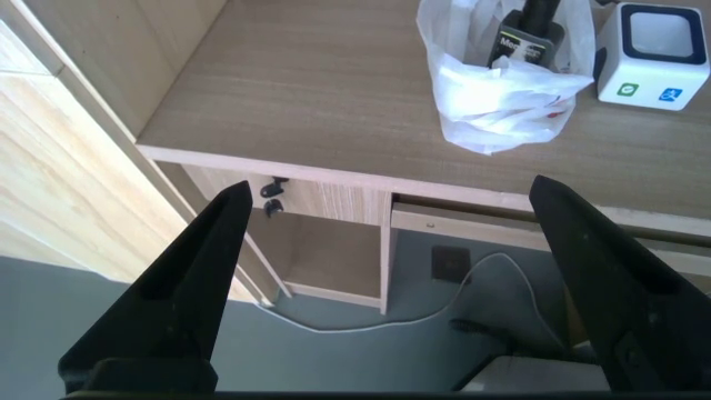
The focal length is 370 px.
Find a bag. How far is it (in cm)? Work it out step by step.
Location: (507, 103)
Edge pixels: (431, 77), (591, 77)
Span in pixels = 591 − 431 = 160 px
True span ≈ 15.4 cm
Depth = focal length × true span ÷ span in pixels = 370 × 15.4 ÷ 160 = 35.6 cm
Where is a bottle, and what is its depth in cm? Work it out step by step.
Location: (529, 37)
Edge pixels: (498, 33), (563, 33)
Span in pixels = 563 − 498 = 65 px
True span ≈ 6.0 cm
Depth = focal length × true span ÷ span in pixels = 370 × 6.0 ÷ 65 = 34.2 cm
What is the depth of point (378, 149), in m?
0.40
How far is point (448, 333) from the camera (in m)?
0.91
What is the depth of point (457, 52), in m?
0.44
